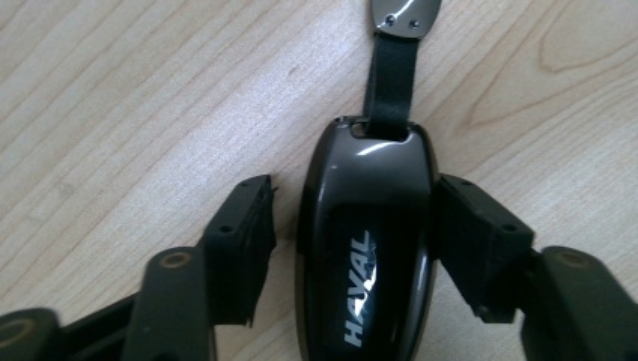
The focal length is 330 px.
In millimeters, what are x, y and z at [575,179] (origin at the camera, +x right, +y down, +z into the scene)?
(84, 0, 105)

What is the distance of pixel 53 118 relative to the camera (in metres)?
0.106

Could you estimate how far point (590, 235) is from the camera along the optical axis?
0.107 meters

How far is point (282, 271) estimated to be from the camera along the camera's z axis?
0.367 feet

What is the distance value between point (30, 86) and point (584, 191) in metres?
0.184

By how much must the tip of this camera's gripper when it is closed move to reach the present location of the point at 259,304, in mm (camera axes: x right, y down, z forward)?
(-31, 37, 1)

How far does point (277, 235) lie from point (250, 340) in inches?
1.58

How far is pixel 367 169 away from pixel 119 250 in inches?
3.57

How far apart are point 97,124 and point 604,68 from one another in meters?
0.163

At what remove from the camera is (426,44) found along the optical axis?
0.331ft

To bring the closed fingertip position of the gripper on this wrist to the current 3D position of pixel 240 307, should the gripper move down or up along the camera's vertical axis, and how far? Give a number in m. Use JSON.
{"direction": "down", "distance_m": 0.021}

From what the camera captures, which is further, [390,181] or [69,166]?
[69,166]

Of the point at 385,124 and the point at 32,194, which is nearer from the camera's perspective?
the point at 385,124

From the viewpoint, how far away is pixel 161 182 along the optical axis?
0.109 metres

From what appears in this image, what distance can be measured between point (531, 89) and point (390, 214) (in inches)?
2.55

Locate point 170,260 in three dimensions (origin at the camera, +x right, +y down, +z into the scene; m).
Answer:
(-0.029, 0.016, 0.064)

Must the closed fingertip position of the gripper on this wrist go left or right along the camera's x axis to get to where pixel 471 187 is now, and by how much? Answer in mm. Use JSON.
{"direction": "right", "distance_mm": 28}

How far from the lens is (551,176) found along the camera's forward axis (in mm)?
105

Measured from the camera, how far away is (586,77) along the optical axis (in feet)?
0.331

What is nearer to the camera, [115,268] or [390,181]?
[390,181]

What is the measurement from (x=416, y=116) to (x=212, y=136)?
66mm

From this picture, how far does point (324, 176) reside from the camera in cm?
8.1

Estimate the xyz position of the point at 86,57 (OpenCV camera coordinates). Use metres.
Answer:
(-0.074, -0.039, 0.104)

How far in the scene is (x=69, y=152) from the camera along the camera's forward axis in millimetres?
108

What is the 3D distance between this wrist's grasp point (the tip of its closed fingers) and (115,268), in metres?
0.085
